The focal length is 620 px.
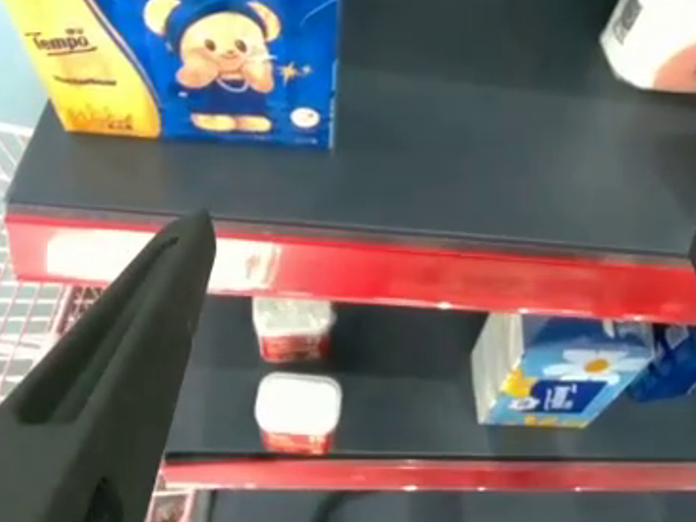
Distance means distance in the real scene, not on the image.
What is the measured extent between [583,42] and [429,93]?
5.79 inches

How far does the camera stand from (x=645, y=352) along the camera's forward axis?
58.4cm

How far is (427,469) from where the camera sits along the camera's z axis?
71.4 centimetres

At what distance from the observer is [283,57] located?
0.331m

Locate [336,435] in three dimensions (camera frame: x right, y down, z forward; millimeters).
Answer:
(-12, 200, 719)

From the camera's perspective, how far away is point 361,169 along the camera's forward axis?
39.0 centimetres

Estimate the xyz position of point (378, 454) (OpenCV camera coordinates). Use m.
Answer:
(0.035, 0.221, 0.712)

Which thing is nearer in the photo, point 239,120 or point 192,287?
point 192,287

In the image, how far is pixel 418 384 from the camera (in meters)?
0.757

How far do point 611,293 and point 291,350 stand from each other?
0.438 metres

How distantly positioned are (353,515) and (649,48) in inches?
34.44

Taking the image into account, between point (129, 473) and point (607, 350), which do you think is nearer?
point (129, 473)

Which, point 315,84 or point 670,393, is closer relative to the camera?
point 315,84

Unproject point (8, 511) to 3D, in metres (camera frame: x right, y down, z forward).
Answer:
(-0.037, 0.027, 0.071)

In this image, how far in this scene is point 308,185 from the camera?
380 millimetres

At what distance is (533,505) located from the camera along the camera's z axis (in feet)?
3.524

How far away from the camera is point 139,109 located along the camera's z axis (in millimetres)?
368

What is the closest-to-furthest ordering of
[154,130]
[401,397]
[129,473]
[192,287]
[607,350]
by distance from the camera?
[129,473], [192,287], [154,130], [607,350], [401,397]

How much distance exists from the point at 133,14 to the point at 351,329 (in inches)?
20.88

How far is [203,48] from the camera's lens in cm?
32.8

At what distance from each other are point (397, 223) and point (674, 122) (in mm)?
236

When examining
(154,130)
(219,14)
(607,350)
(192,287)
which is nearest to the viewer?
(192,287)

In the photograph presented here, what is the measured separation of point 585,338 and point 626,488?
0.291 metres
